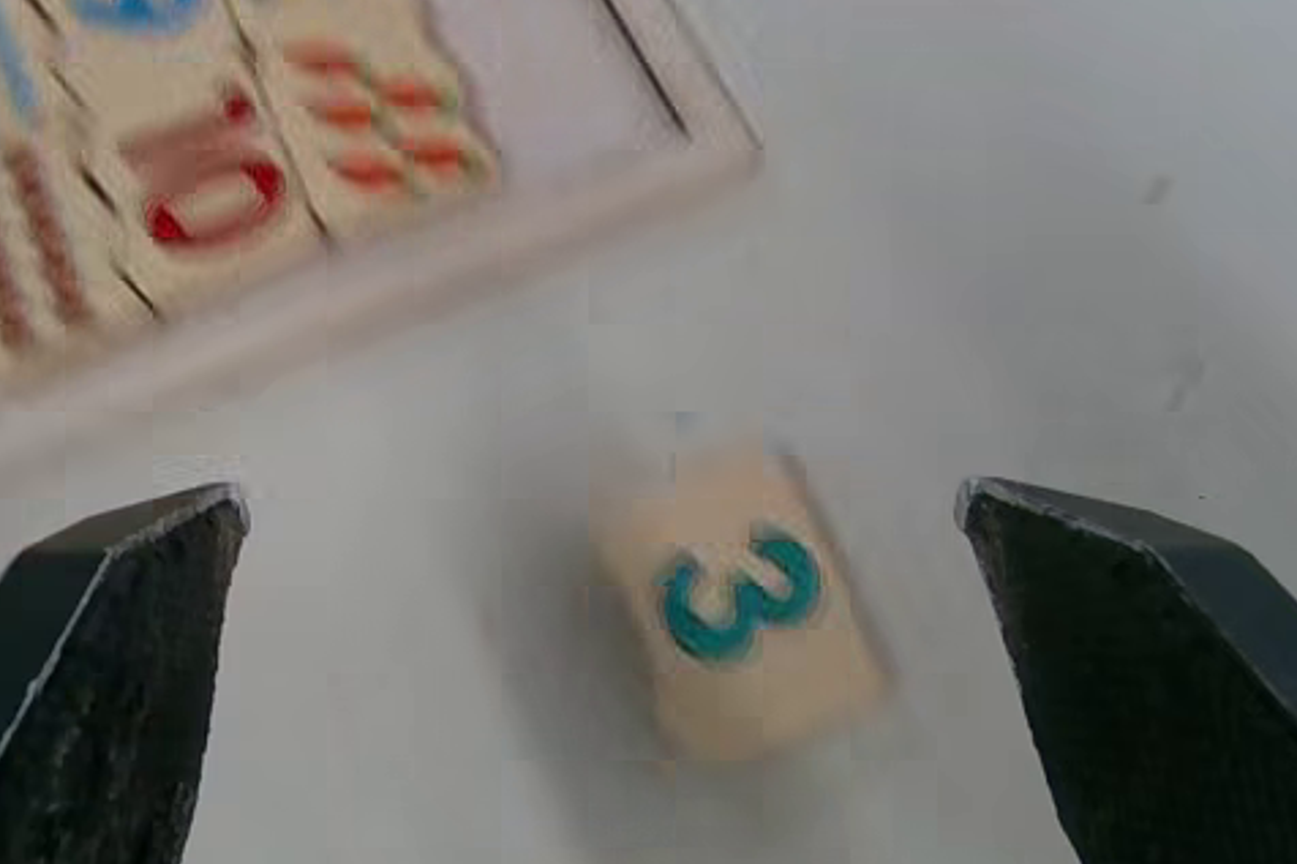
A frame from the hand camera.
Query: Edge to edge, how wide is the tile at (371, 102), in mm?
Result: It's about 28 mm across.
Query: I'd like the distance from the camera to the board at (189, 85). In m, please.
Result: About 0.160 m from the camera.
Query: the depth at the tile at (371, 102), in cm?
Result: I'd say 15.9 cm.
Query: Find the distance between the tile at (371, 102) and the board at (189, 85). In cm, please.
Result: About 2.8 cm, straight-line.
